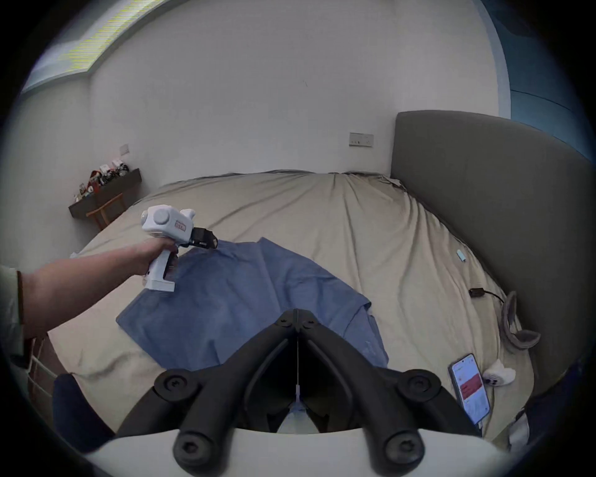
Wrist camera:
**Question:** Report the depth value at the spot at (161, 193). Report lengths in millimetres.
**Answer:** Measured from the camera, the spot at (161, 193) is 1040 millimetres away.

**Question:** What's the z-distance of the spot at (189, 322) from the camera, in millimetres?
**Answer:** Judging by eye, the spot at (189, 322) is 297 millimetres from the camera.

**Question:** Depth estimate for the spot at (160, 352), please. Report lengths in millimetres.
**Answer:** The spot at (160, 352) is at a depth of 225 millimetres.

**Question:** the spot at (176, 194) or the spot at (411, 121) nearer to camera
**Answer:** From the camera's viewpoint, the closer of the spot at (176, 194) and the spot at (411, 121) is the spot at (411, 121).

**Question:** What's farther from the viewpoint: the spot at (428, 190) or the spot at (375, 244)?
**Answer:** Between the spot at (428, 190) and the spot at (375, 244), the greater distance from the camera belongs to the spot at (428, 190).

